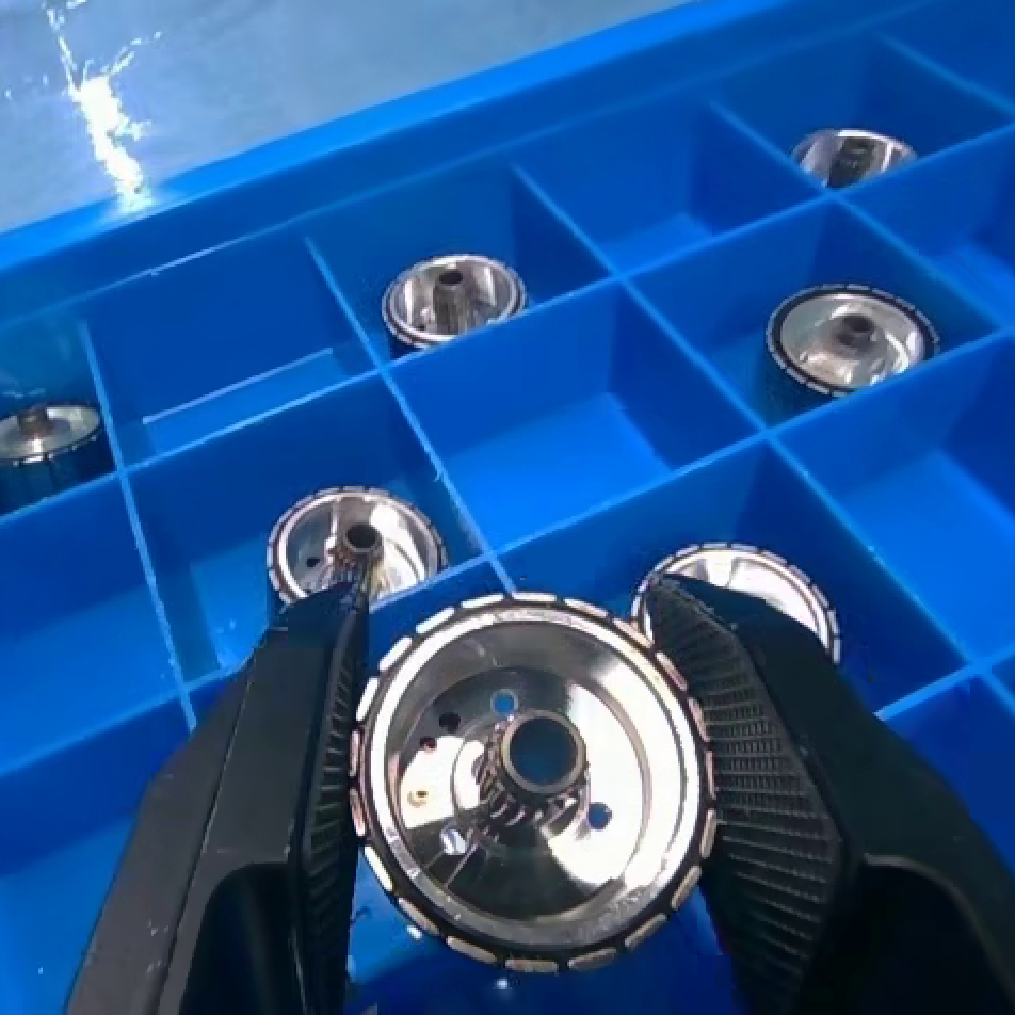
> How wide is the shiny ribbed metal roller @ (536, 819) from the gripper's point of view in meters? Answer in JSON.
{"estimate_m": 0.035}
